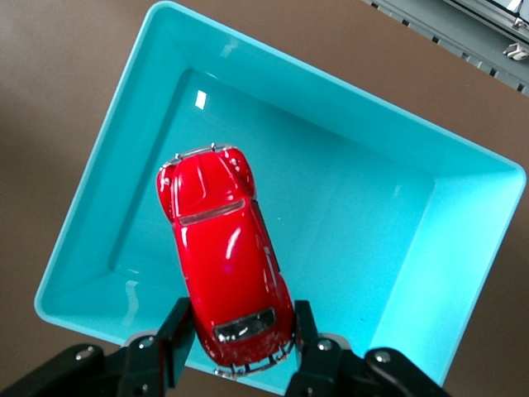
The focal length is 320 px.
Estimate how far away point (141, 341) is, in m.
0.115
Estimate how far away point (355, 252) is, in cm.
35.2
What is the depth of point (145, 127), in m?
0.286
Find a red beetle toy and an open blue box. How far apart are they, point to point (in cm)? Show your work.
Red beetle toy: pixel (225, 257), depth ≈ 13.3 cm
Open blue box: pixel (459, 274), depth ≈ 28.3 cm
Difference in the image plane ≈ 19.4 cm
Depth difference = 28.3 - 13.3 = 15.0 cm
Distance = √(difference in the image plane² + depth difference²) = √(19.4² + 15.0²) = 24.5 cm
